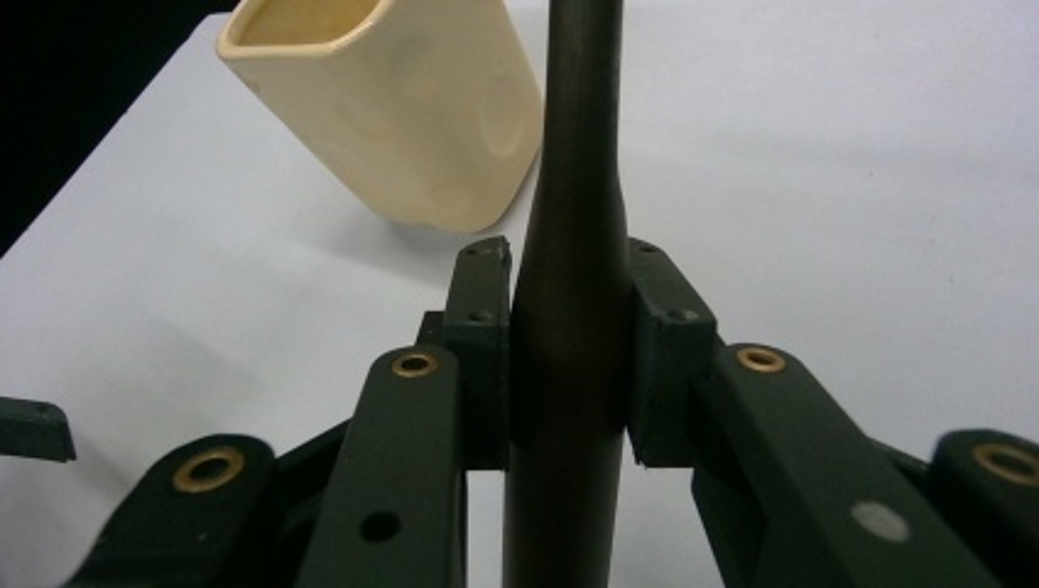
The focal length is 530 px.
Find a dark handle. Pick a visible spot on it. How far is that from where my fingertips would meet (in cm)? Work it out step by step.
Where the fingertips would meet: at (560, 324), depth ≈ 11.2 cm
Dark handle: at (569, 341), depth ≈ 8.2 cm
Ahead = object depth - fingertip depth = 8.2 - 11.2 = -3.0 cm
Right of the fingertips ≈ -0.1 cm
Down from the fingertips ≈ 0.1 cm
Straight-line distance = √(ahead² + right² + down²) = √((-3.0)² + (-0.1)² + 0.1²) = 3.0 cm
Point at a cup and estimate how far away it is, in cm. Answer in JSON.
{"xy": [393, 111], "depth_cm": 18.1}
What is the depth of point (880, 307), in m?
0.17
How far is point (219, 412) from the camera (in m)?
0.26
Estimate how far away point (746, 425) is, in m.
0.06
